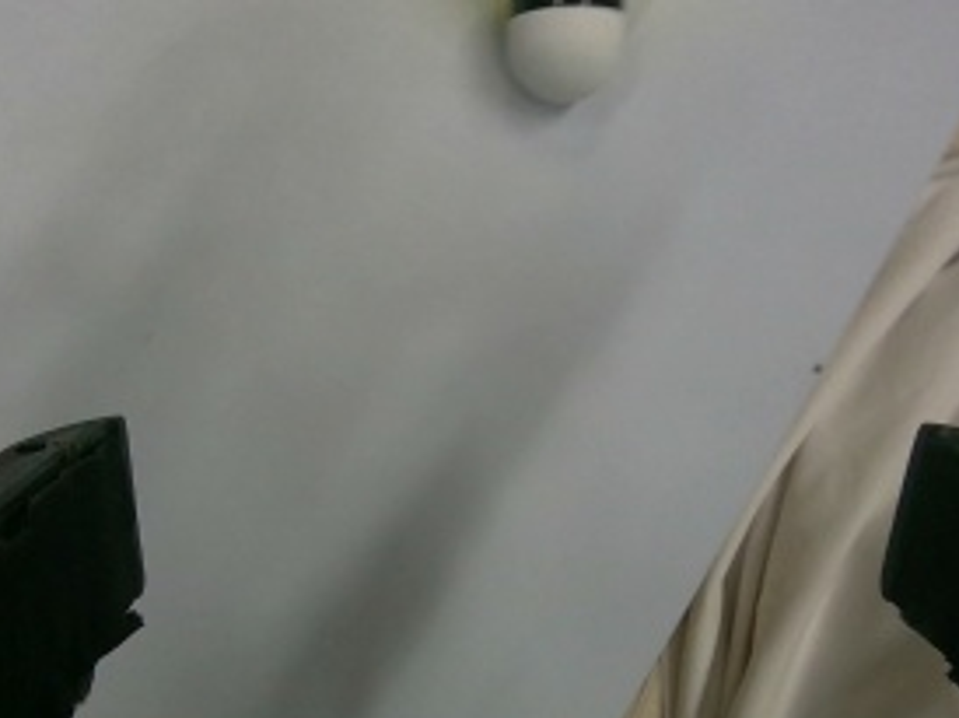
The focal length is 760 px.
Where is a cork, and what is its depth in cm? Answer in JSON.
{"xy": [561, 43], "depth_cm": 16.8}
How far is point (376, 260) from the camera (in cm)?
18.3
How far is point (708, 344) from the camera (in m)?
0.195
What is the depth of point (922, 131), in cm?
20.4
